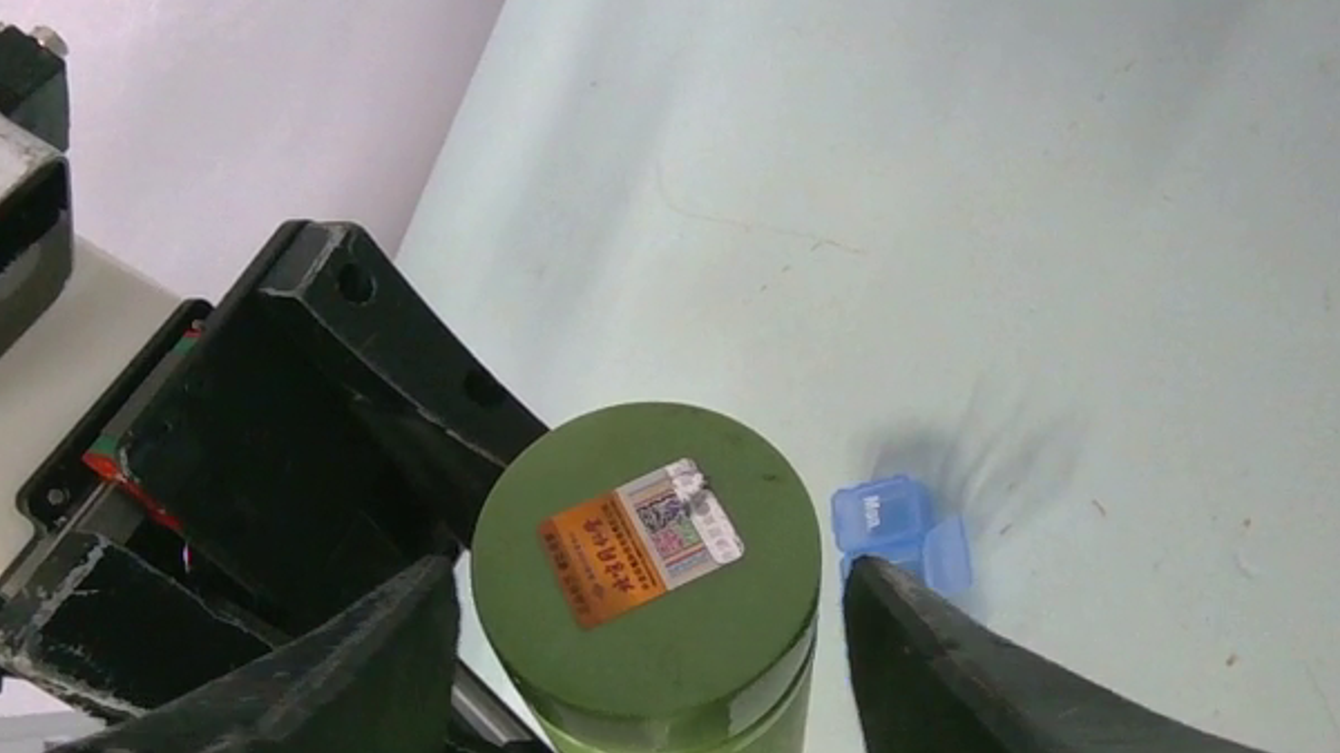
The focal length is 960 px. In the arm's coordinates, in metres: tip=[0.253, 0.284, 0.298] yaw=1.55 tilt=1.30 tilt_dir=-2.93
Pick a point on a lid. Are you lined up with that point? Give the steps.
Lid: at (671, 653)
Where the gripper would land, going straight down: (652, 577)
Gap right in the image ~ 0.015 m
Gap up in the image ~ -0.015 m
Image right, in the arm's axes = (cos(yaw), sin(yaw)) = (cos(1.55), sin(1.55)) = (0.021, 1.000)
Image up, in the arm's axes = (-sin(yaw), cos(yaw)) = (-1.000, 0.021)
Move = gap right * image right + gap up * image up = 0.015 * (0.021, 1.000) + (-0.015) * (-1.000, 0.021) = (0.015, 0.015) m
Goal = tip + move = (0.253, 0.284) + (0.015, 0.015) = (0.268, 0.299) m
Distance to move = sqrt(0.015**2 + 0.015**2) = 0.021 m
Lined up (within 0.02 m)? 0.021 >= 0.02, so no
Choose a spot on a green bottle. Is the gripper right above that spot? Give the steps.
Green bottle: at (644, 553)
Where the gripper would land, going straight down: (652, 577)
Gap right in the image ~ 0.011 m
Gap up in the image ~ -0.001 m
Image right, in the arm's axes = (cos(yaw), sin(yaw)) = (cos(1.55), sin(1.55)) = (0.021, 1.000)
Image up, in the arm's axes = (-sin(yaw), cos(yaw)) = (-1.000, 0.021)
Move = gap right * image right + gap up * image up = 0.011 * (0.021, 1.000) + (-0.001) * (-1.000, 0.021) = (0.001, 0.011) m
Goal = tip + move = (0.253, 0.284) + (0.001, 0.011) = (0.254, 0.295) m
Distance to move = sqrt(0.001**2 + 0.011**2) = 0.011 m
Lined up (within 0.02 m)? 0.011 < 0.02, so yes
